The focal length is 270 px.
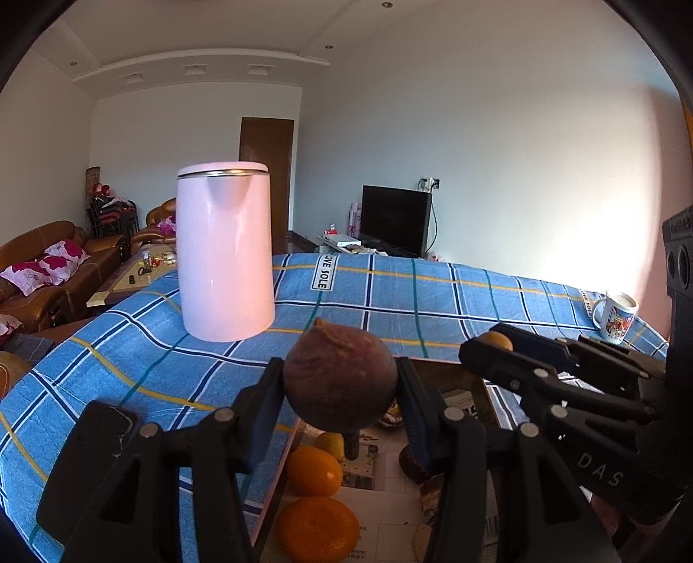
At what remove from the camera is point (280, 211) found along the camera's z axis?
4.26m

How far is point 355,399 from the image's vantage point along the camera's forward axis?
3.43 inches

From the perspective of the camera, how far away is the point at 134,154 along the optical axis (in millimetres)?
2607

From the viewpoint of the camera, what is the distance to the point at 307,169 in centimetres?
359.2

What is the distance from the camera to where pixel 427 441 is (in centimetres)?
6.8

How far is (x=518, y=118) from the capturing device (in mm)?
955

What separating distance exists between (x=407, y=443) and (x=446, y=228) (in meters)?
1.70

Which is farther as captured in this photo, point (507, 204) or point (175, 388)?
point (507, 204)

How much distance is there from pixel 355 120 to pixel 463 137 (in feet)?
4.73

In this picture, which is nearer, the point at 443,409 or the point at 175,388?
the point at 443,409

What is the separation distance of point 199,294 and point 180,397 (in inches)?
5.01

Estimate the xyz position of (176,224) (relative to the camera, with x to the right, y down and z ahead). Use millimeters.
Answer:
(-194, -85, 266)

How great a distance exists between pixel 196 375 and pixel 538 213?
152.3 cm

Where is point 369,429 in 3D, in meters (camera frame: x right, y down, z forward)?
(0.026, 0.113, 0.204)

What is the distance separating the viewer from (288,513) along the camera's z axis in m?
0.11

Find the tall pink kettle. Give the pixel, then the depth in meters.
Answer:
[225, 256], 0.277 meters

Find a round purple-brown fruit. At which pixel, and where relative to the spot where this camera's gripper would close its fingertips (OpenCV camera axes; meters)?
[340, 377], offset (0.001, -0.007, -0.043)

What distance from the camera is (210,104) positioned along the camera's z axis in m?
2.90
